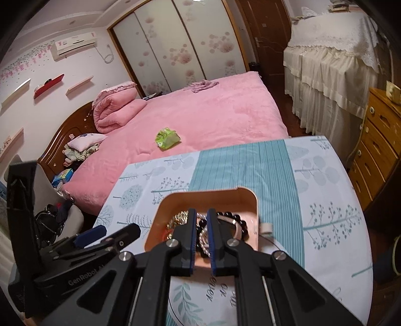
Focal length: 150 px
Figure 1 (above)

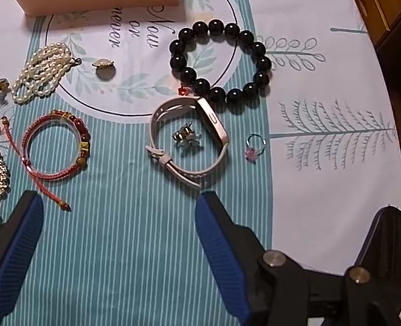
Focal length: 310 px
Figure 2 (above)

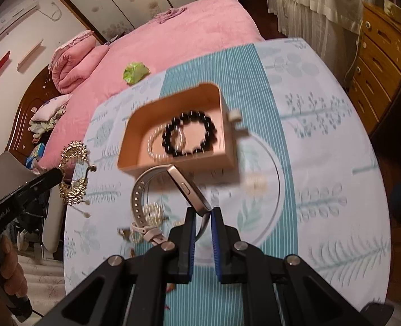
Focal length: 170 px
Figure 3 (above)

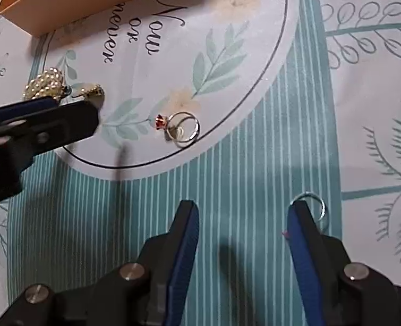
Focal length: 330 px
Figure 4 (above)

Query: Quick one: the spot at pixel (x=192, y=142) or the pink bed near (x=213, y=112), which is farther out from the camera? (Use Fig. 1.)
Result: My answer is the pink bed near (x=213, y=112).
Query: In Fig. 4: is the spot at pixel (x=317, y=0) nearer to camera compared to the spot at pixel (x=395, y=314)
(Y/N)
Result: N
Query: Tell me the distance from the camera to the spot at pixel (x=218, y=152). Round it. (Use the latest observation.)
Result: It's roughly 16 cm from the lens.
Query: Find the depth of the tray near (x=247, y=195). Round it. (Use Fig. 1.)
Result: Maybe 24 cm.
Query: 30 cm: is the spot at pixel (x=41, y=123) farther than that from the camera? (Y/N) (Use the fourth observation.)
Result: N
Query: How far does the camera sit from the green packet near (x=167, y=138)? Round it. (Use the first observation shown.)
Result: 72 cm, roughly.
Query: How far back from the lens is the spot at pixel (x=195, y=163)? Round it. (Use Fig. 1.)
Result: I'd estimate 40 cm.
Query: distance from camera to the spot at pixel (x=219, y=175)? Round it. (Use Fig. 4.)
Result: That's 15 cm.
